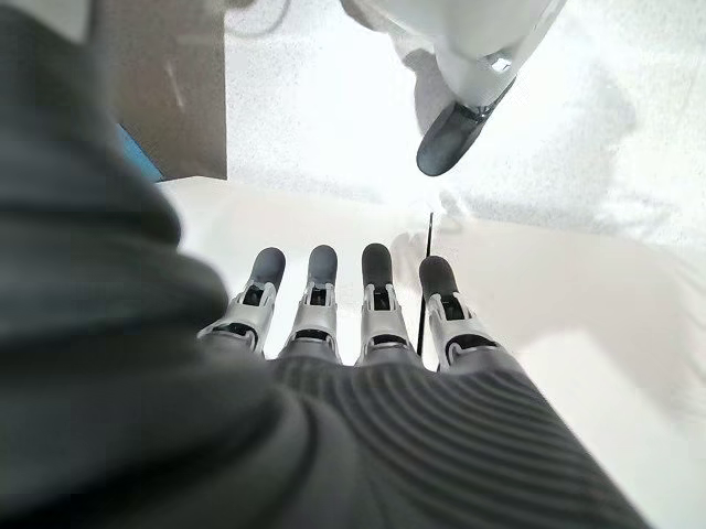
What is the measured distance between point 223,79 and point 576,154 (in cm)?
59.6

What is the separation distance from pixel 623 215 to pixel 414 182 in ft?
1.11

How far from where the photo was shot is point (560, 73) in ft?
1.75

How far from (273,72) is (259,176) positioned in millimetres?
179

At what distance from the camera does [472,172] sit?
1.961 ft

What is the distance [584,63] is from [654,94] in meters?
0.11

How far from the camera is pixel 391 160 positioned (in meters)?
0.61

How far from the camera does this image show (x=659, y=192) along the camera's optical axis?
0.56 metres

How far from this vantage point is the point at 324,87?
1.912 ft

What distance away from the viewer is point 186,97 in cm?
63.5

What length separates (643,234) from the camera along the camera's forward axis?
0.58m

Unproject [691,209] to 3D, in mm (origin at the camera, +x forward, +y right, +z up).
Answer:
(562, 572, 53)

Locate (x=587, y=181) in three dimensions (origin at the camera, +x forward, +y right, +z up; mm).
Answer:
(573, 416, 101)

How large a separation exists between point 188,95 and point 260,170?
18.0 centimetres

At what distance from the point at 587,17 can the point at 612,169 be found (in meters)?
0.23

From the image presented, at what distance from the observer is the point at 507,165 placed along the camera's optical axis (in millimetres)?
585

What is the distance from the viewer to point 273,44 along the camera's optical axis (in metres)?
0.58

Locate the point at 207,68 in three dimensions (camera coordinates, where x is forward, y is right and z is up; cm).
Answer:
(60.9, -21.0, 30.3)
